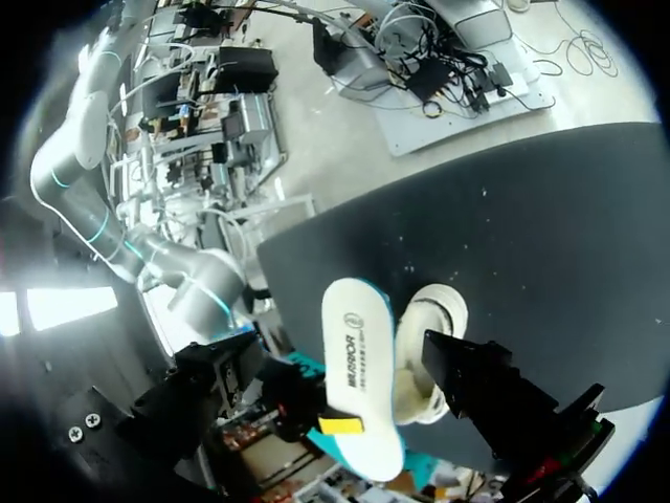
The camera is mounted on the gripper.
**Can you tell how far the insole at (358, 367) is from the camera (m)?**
The camera depth at the insole at (358, 367) is 0.16 m.

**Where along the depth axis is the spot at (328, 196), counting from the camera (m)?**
From where the picture was taken, the spot at (328, 196) is about 1.44 m away.

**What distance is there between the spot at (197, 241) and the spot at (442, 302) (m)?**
The spot at (197, 241) and the spot at (442, 302) are 3.00 m apart.

